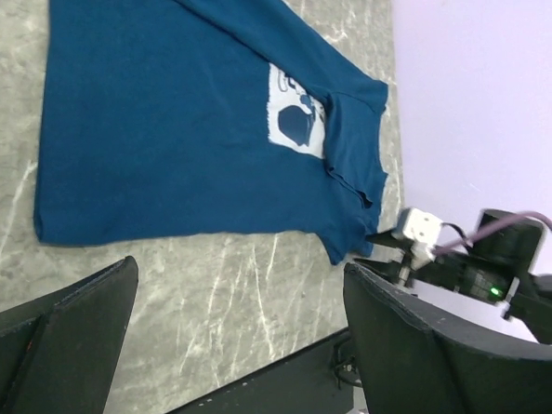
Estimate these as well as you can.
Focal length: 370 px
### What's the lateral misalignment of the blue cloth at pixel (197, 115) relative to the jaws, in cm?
About 5.5 centimeters to the left.

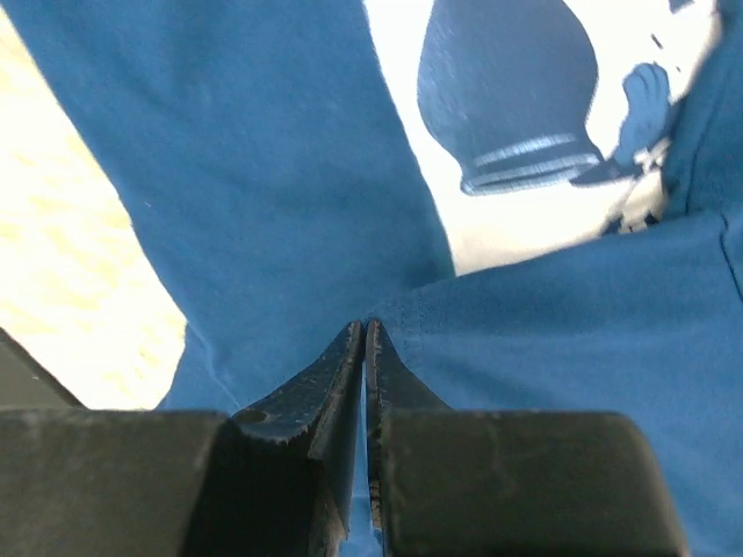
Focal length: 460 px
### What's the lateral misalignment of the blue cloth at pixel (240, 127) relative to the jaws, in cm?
About 4.5 centimeters to the left.

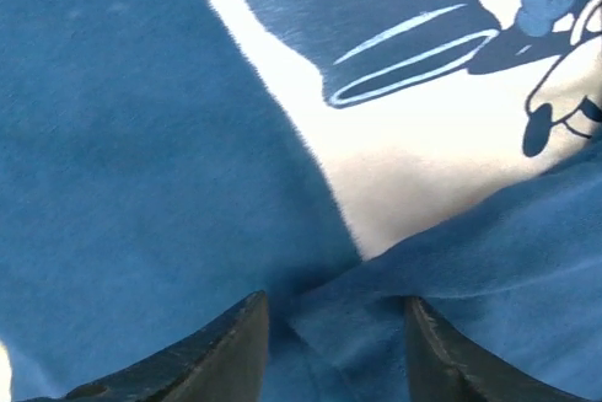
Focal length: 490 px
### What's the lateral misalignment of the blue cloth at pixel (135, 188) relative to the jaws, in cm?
About 5.6 centimeters to the left.

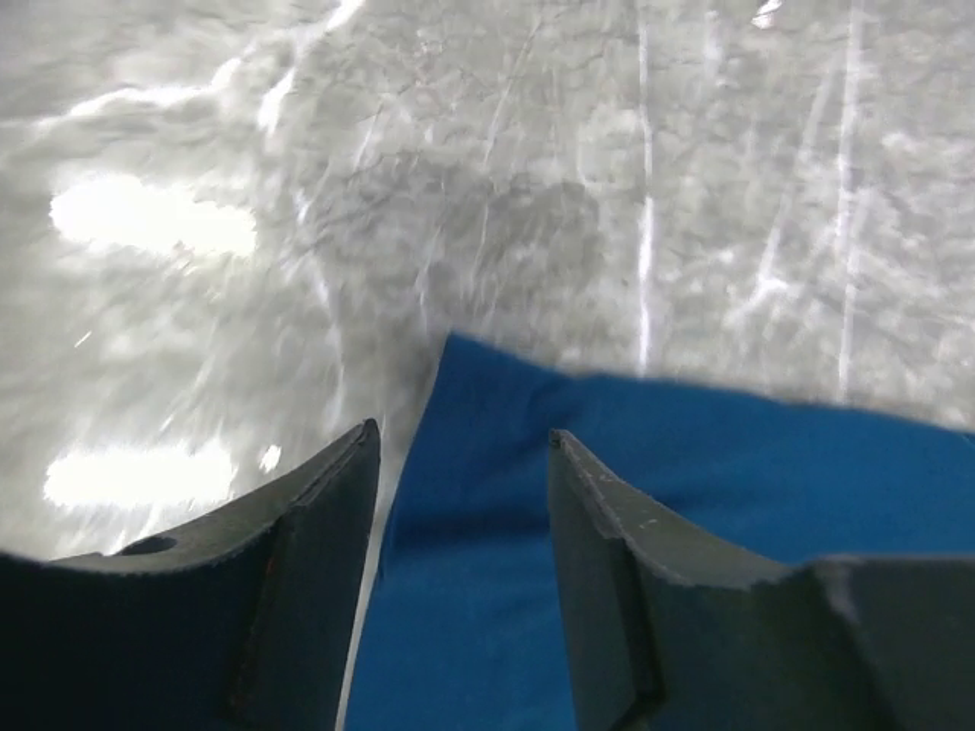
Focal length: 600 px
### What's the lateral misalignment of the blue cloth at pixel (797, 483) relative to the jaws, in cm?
About 14.9 centimeters to the right.

